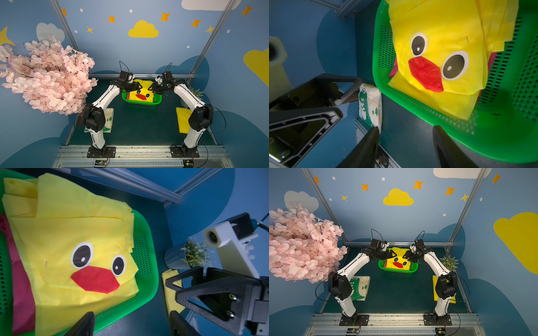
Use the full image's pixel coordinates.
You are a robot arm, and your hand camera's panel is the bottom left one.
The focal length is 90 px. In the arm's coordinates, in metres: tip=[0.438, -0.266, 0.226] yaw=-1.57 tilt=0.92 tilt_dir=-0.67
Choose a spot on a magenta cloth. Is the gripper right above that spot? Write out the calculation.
Magenta cloth: at (21, 284)
Going straight down, the gripper lands at: (90, 290)
Offset right in the picture ≈ -0.112 m
Offset up in the picture ≈ 0.018 m
Picture right, in the arm's axes = (cos(yaw), sin(yaw)) = (cos(-1.57), sin(-1.57)) = (0.001, -1.000)
Picture up, in the arm's axes = (-sin(yaw), cos(yaw)) = (1.000, 0.001)
Move = offset right * picture right + offset up * picture up = -0.112 * (0.001, -1.000) + 0.018 * (1.000, 0.001) = (0.018, 0.112) m
New position = tip + move = (0.438, -0.266) + (0.018, 0.112) = (0.456, -0.154) m
Distance to move = sqrt(0.018^2 + 0.112^2) = 0.113 m
Lined up (within 0.02 m)? 0.113 >= 0.02, so no
